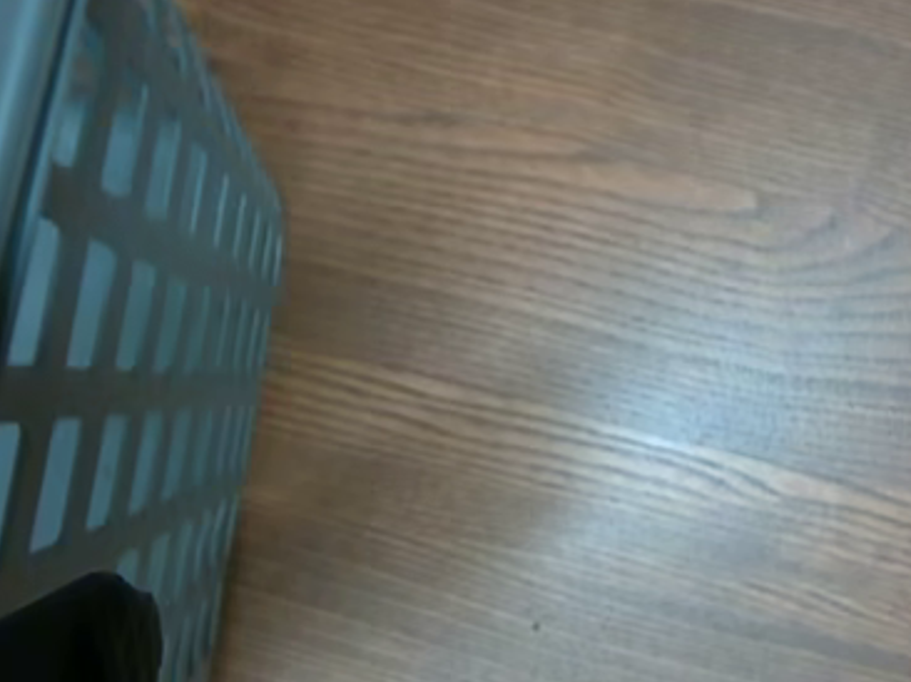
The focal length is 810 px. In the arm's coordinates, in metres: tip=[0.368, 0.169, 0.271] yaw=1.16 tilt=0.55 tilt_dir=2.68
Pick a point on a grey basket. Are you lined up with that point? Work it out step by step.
Grey basket: at (8, 210)
Spot straight below the gripper: (511, 471)
Offset right in the image ≈ -0.070 m
Offset up in the image ≈ 0.050 m
Image right, in the arm's axes = (cos(yaw), sin(yaw)) = (cos(1.16), sin(1.16)) = (0.399, 0.917)
Image up, in the arm's axes = (-sin(yaw), cos(yaw)) = (-0.917, 0.399)
Move = offset right · image right + offset up · image up = -0.070 · (0.399, 0.917) + 0.050 · (-0.917, 0.399) = (-0.074, -0.044) m
Goal = tip + move = (0.368, 0.169) + (-0.074, -0.044) = (0.294, 0.125) m
Distance to move = √((-0.074)² + (-0.044)²) = 0.086 m
Lined up (within 0.02 m)? 0.086 ≥ 0.02, so no
